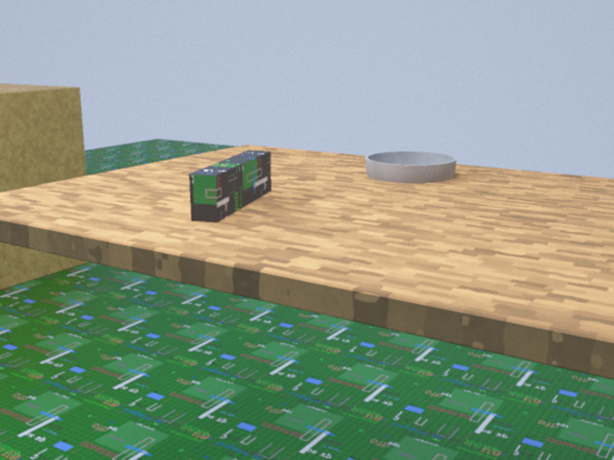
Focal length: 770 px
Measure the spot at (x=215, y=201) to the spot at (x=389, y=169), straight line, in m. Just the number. 0.324
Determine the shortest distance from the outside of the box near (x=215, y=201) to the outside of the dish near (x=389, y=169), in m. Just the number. 0.166
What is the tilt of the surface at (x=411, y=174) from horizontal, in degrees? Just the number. 83
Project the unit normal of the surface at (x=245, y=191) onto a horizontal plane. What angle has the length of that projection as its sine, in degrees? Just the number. 90
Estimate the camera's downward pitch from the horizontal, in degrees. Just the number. 14
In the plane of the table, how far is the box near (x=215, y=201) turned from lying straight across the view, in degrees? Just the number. 74
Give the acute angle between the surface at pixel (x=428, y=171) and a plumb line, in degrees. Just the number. 3
